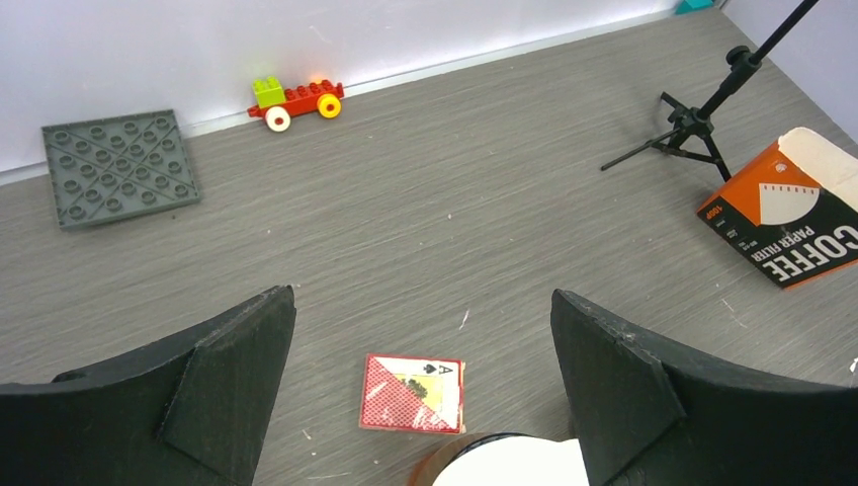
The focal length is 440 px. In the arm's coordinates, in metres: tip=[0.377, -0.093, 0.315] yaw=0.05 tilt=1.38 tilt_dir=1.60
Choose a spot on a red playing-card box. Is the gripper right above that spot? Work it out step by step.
Red playing-card box: at (412, 400)
Going straight down, the gripper lands at: (395, 416)
Gap right in the picture ≈ 0.016 m
Gap up in the picture ≈ 0.013 m
Picture right, in the arm's axes = (cos(yaw), sin(yaw)) = (cos(0.05), sin(0.05)) = (0.999, 0.050)
Picture up, in the arm's axes = (-sin(yaw), cos(yaw)) = (-0.050, 0.999)
Move = gap right * picture right + gap up * picture up = 0.016 * (0.999, 0.050) + 0.013 * (-0.050, 0.999) = (0.015, 0.014) m
Target = tip + move = (0.377, -0.093) + (0.015, 0.014) = (0.392, -0.079) m
Length of the move = sqrt(0.015^2 + 0.014^2) = 0.021 m
Lined up (within 0.02 m)? 0.021 >= 0.02, so no
